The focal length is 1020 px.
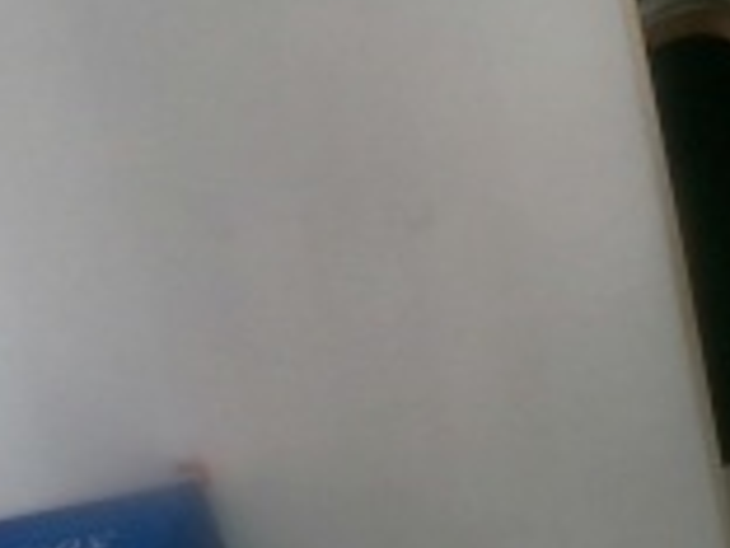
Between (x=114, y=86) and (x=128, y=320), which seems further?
(x=128, y=320)

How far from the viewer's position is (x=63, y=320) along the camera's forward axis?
28.8 centimetres

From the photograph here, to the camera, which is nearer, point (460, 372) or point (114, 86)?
point (114, 86)

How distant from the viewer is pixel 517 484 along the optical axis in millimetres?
298

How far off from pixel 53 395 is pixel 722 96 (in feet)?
1.008

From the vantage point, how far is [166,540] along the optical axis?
271 mm

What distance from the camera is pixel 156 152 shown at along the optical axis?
0.272 meters

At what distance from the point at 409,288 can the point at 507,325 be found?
0.029 meters

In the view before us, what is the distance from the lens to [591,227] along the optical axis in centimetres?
27.4

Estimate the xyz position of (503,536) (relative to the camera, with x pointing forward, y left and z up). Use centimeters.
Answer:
(30.3, -4.1, -7.8)

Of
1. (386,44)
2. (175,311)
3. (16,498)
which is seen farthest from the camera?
(16,498)

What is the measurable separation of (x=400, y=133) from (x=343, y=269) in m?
0.040

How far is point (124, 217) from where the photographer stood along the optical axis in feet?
0.912

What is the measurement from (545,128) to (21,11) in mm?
140

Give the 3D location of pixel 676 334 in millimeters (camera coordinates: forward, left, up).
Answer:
(283, -85, -17)

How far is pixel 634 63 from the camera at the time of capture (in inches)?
10.35

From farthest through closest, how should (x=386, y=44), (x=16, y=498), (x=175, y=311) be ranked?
1. (x=16, y=498)
2. (x=175, y=311)
3. (x=386, y=44)

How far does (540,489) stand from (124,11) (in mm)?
177

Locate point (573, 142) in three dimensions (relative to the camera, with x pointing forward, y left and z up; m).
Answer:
(0.268, -0.053, 0.034)

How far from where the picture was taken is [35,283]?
0.285 metres

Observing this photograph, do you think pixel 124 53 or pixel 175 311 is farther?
pixel 175 311

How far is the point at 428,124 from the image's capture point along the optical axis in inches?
10.51
